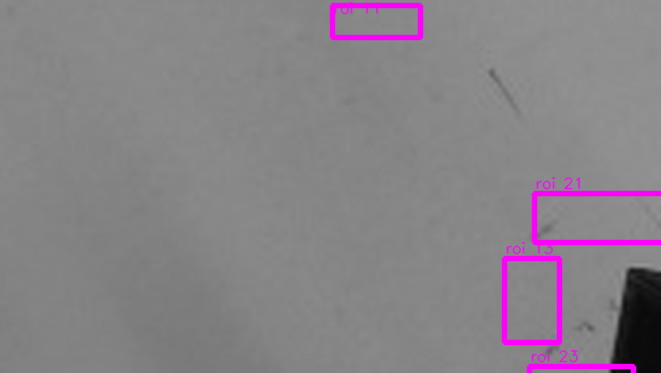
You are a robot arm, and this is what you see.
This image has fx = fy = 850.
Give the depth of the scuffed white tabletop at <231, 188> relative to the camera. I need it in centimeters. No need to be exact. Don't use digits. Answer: twenty-three centimetres
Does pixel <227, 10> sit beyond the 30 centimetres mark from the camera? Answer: no
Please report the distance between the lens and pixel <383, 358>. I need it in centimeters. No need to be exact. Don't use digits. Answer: twenty-three centimetres
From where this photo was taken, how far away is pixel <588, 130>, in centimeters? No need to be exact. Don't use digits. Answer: twenty-five centimetres
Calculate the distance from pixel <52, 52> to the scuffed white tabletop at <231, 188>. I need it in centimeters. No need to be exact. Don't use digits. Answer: six centimetres
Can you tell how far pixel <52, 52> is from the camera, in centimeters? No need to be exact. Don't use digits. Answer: twenty-three centimetres
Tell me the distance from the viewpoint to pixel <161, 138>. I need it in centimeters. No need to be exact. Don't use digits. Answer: twenty-three centimetres
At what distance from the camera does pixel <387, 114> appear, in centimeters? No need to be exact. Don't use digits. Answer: twenty-four centimetres
